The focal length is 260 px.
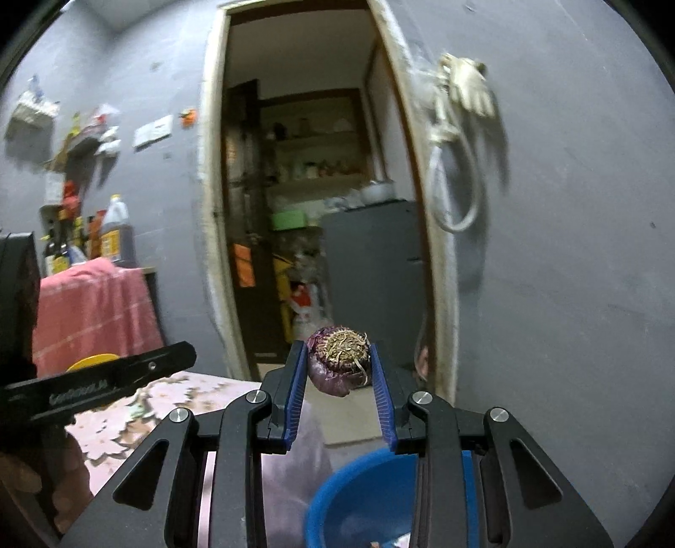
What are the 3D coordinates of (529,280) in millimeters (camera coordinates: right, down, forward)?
(481, -1, 512)

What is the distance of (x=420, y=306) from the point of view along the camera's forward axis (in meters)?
1.156

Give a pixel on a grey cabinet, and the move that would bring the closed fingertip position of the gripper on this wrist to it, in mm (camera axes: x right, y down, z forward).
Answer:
[371,278], offset (157, -49, 1001)

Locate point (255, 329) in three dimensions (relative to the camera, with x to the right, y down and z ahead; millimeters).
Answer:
(-511, 310, 1605)

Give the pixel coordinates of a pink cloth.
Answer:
(93, 311)

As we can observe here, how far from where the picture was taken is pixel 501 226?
1.961ft

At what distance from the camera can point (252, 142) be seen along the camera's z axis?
1.476 meters

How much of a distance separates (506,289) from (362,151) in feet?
5.455

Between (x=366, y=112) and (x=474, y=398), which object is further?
(x=366, y=112)

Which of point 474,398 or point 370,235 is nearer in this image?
point 474,398

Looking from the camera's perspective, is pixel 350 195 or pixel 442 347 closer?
pixel 442 347

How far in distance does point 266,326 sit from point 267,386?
1.587 metres

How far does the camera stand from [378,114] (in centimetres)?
159.0

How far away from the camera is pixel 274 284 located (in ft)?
5.215

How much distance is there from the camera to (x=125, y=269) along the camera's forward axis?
1.807 feet

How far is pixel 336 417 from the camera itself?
1.034 m

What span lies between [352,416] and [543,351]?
0.818 m

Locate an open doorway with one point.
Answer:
[312, 219]

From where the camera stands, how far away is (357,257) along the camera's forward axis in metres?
1.116

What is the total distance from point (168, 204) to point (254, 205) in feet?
2.794
